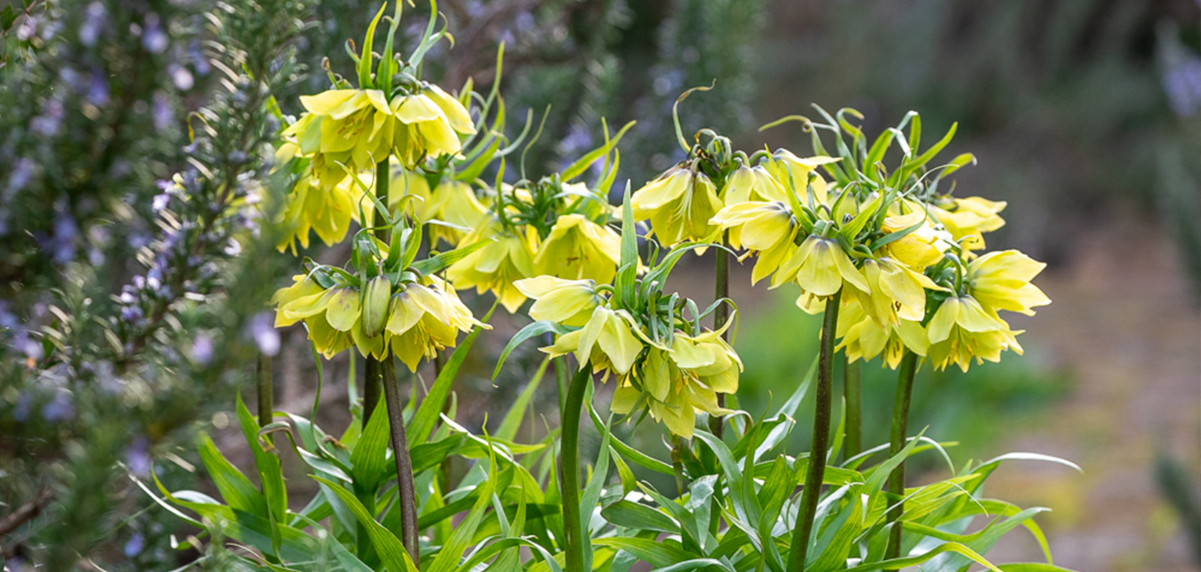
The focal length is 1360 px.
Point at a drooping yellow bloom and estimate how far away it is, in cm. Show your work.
Position in the image: (377, 316)
Edge pixels: (277, 309), (487, 326)
Apparent span = √((487 − 277)² + (326 − 309)²) = 211 px
True span ≈ 11.5 cm
Distance from the camera = focal length × true span / apparent span = 1360 × 11.5 / 211 = 74.1 cm
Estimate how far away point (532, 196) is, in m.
0.895
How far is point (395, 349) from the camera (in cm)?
76.4
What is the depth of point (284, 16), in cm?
84.2
